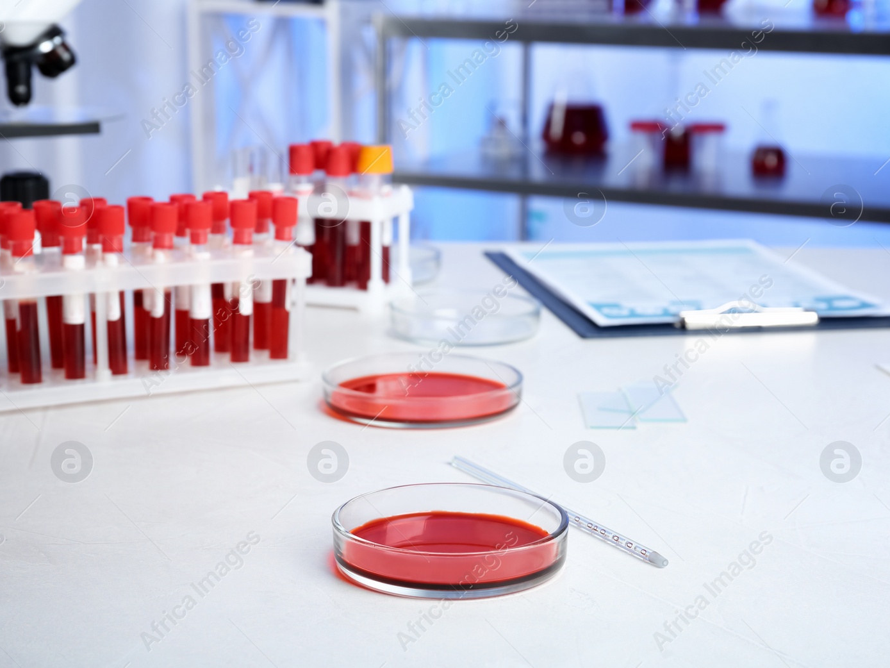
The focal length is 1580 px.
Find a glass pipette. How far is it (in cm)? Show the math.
Position in the image: (571, 514)
Edge pixels: (454, 459), (667, 563)
Apparent size = √((667 - 454)² + (563 - 459)²) = 237 px
True size ≈ 10.4 cm
Depth = focal length · true size / apparent size = 1580 · 10.4 / 237 = 69.3 cm
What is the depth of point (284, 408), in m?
0.838
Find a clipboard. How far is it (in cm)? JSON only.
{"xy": [685, 328], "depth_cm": 98.2}
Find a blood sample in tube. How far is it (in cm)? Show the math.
Position in the image: (74, 299)
Edge pixels: (74, 206), (75, 379)
Apparent size = √((75 - 74)² + (379 - 206)²) = 173 px
True size ≈ 9.1 cm
Depth = focal length · true size / apparent size = 1580 · 9.1 / 173 = 83.1 cm
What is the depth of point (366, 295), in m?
1.020
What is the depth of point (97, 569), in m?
0.667
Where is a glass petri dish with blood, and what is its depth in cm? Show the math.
Position in the image: (449, 541)
Edge pixels: (334, 541), (566, 541)
Apparent size = 566 - 334 = 232 px
True size ≈ 9.8 cm
Depth = focal length · true size / apparent size = 1580 · 9.8 / 232 = 66.7 cm
